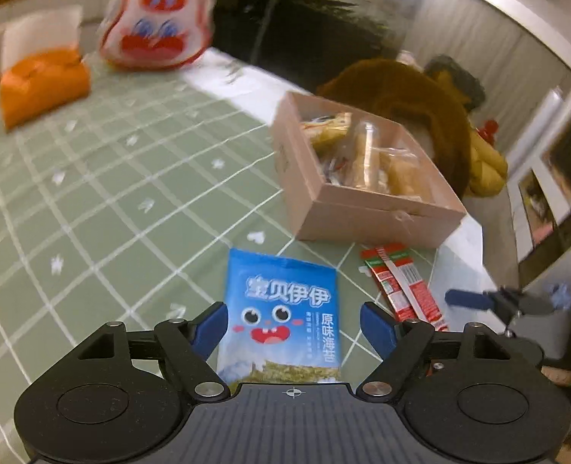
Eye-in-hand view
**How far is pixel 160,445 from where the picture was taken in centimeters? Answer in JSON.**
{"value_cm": 4.0}

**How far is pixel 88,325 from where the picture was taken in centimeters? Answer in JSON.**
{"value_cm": 15.7}

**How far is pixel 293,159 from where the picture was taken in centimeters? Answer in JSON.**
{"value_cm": 28.5}

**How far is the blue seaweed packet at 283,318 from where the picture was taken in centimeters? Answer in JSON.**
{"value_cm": 19.4}

